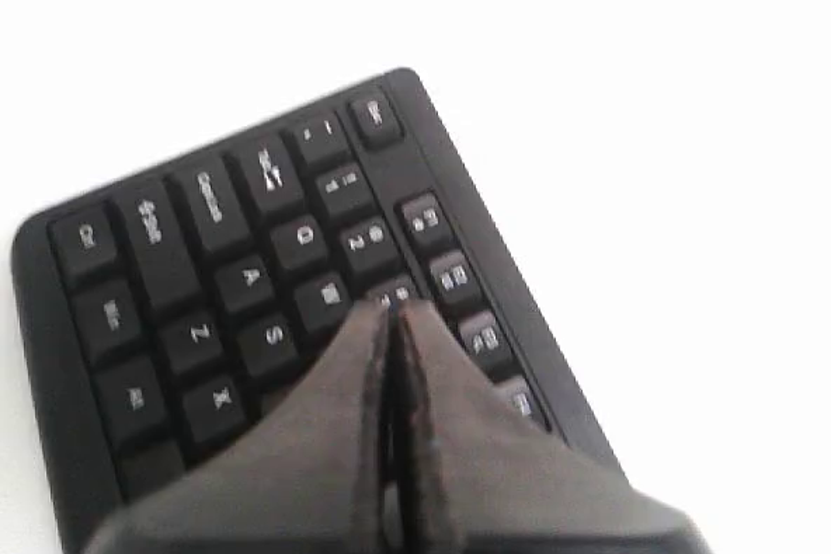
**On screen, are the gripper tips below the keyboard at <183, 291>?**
yes

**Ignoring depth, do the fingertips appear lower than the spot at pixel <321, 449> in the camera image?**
no

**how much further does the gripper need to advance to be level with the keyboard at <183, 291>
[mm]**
78

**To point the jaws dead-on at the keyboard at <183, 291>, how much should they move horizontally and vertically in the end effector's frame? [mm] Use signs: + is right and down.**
-58, 23

